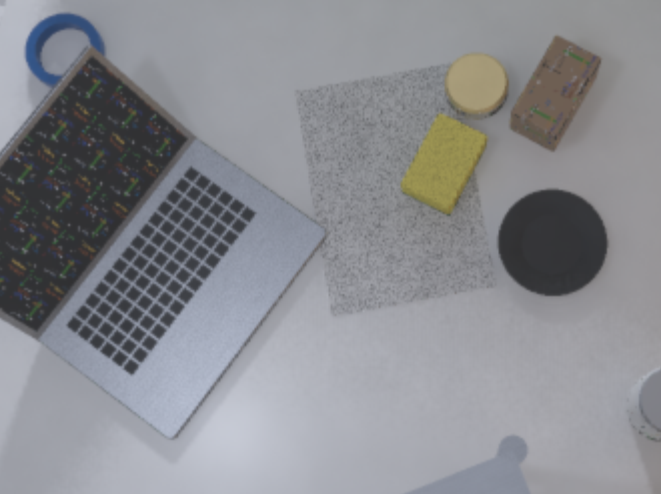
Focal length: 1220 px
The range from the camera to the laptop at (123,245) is 164 cm.
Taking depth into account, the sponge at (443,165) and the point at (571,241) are 20 cm apart.
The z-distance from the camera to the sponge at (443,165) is 158 cm.
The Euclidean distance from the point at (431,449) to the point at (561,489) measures 17 cm.
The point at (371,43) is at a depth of 167 cm.
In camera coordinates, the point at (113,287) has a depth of 163 cm.
